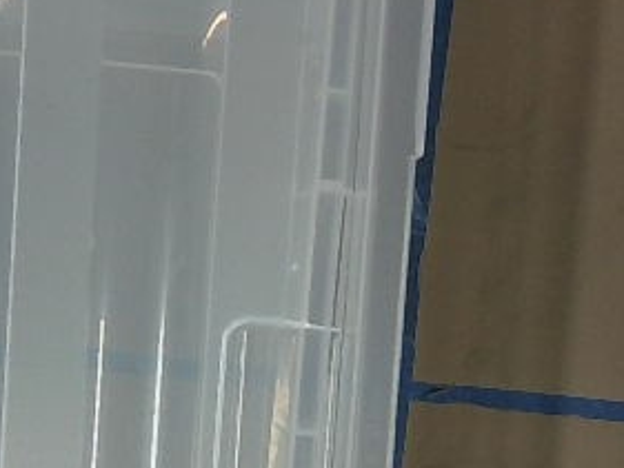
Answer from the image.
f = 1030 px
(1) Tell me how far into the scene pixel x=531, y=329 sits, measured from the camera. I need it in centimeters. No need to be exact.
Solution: 50 centimeters
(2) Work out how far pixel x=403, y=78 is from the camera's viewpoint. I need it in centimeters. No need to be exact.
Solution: 34 centimeters
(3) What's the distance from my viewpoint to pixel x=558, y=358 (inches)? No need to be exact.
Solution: 20 inches
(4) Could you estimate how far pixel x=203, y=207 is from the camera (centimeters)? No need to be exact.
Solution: 49 centimeters
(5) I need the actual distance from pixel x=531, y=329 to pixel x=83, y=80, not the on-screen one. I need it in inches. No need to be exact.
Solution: 10 inches
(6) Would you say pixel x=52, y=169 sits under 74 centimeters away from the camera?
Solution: yes
